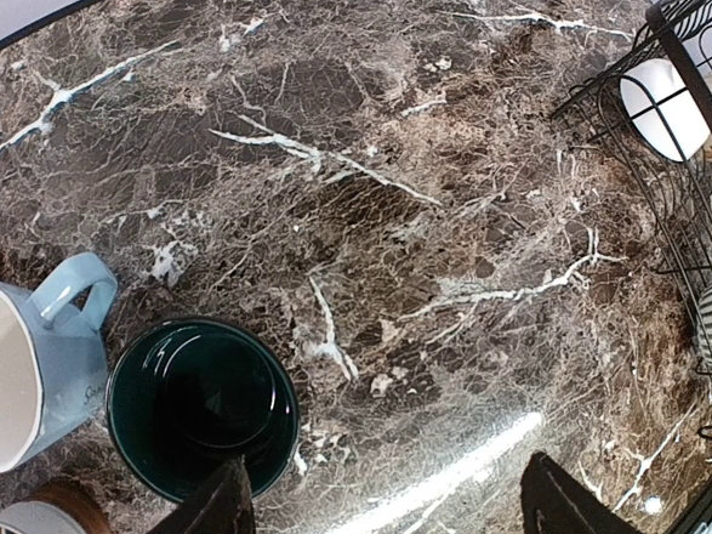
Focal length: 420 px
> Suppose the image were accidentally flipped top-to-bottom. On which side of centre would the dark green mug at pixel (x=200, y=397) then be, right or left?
left
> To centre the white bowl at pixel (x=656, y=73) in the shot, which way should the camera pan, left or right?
right
